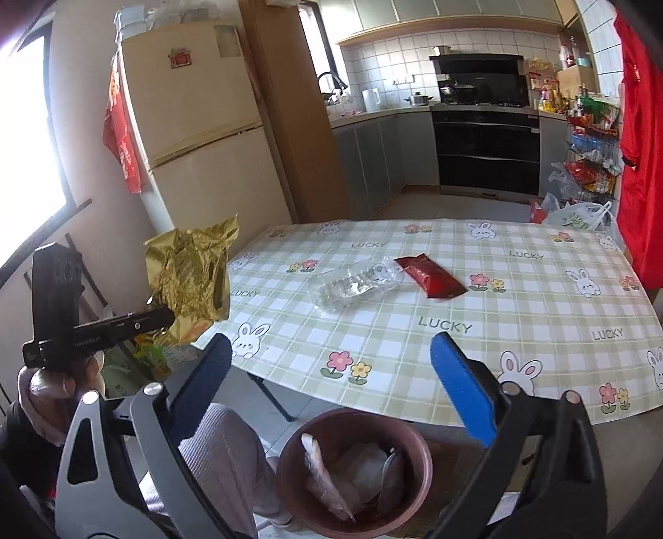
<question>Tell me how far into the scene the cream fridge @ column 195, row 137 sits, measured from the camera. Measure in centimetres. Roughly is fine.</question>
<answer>Roughly 67 centimetres.</answer>
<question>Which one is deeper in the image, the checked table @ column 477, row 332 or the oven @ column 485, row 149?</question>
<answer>The oven sits farther back.</answer>
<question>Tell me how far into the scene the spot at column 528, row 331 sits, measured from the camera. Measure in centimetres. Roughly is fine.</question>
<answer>Somewhere near 32 centimetres.</answer>
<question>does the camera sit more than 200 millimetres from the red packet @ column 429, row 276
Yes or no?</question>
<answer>Yes</answer>
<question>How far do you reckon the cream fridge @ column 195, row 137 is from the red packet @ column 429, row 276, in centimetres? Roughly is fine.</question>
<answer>Somewhere around 80 centimetres.</answer>
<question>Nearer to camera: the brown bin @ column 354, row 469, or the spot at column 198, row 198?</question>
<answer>The closer one is the brown bin @ column 354, row 469.</answer>
